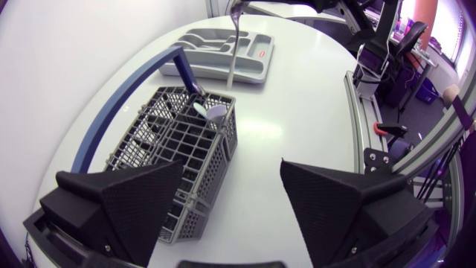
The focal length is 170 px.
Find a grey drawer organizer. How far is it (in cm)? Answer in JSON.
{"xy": [207, 44], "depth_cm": 59.6}
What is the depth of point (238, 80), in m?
0.445
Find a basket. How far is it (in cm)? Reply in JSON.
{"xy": [171, 135], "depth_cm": 21.6}
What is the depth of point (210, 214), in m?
0.257
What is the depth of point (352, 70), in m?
0.467
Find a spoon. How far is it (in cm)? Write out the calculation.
Location: (213, 115)
Edge pixels: (199, 112), (225, 114)
Size in pixels = √((225 − 199)² + (114 − 112)²) = 26 px
Actual size ≈ 3.5 cm
Distance = focal length × actual size ÷ size in pixels = 170 × 3.5 ÷ 26 = 22.9 cm
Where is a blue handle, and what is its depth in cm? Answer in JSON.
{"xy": [174, 53], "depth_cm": 18.7}
